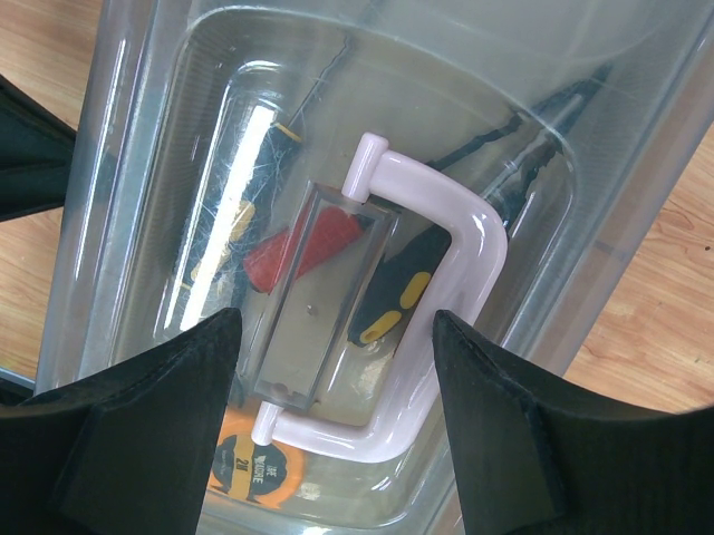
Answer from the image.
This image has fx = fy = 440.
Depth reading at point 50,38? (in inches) 13.0 inches
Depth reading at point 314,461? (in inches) 8.4 inches
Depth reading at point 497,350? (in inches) 4.1 inches
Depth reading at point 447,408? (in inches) 5.0 inches
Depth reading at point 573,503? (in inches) 2.4 inches
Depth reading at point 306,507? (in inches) 8.9 inches
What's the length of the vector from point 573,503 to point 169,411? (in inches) 3.0 inches
